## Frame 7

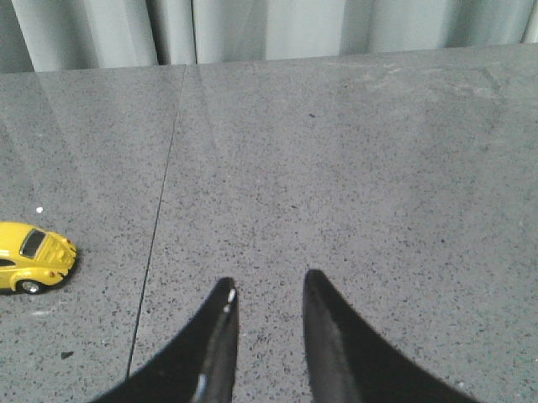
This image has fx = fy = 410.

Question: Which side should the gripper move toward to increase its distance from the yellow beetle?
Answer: right

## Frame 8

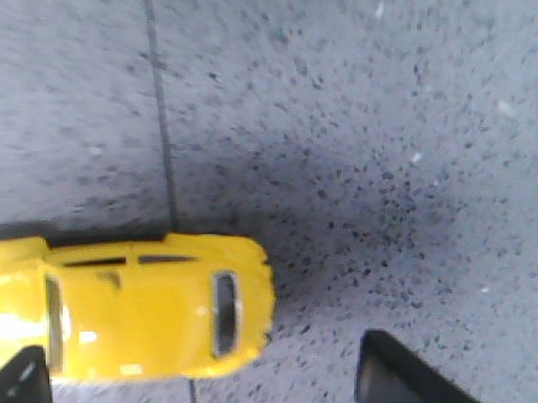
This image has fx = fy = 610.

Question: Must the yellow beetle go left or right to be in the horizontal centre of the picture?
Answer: right

